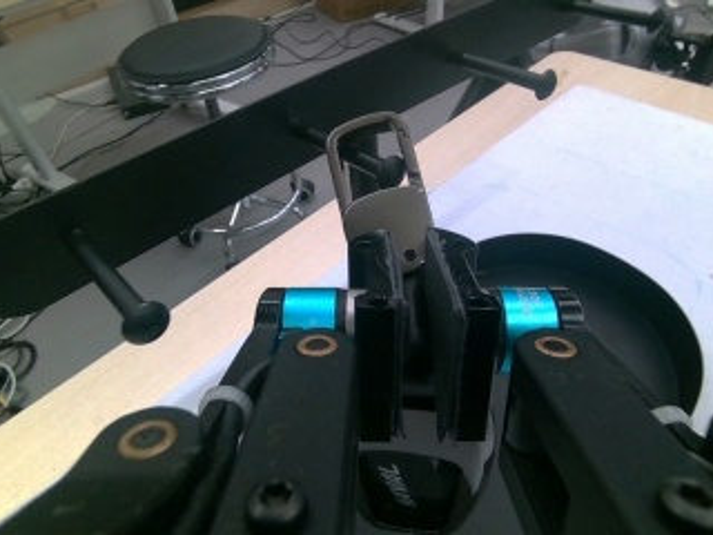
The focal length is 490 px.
Euclidean distance the point at [36, 221] to the point at [190, 310] (meters) = 0.25
sensor-to-point at [190, 310] distance (meters) = 0.35
the point at [694, 235] z-depth (meters) = 0.35
3D dist the point at [1, 157] to the point at [638, 90] (meters) = 1.86
3D dist the point at [647, 121] to the point at [694, 235] (meters) = 0.16
the point at [638, 90] camera distance (meters) = 0.52
the point at [36, 221] distance from lens (meters) = 0.11
how much farther the point at [647, 121] is than the point at [259, 117] (meters) = 0.32
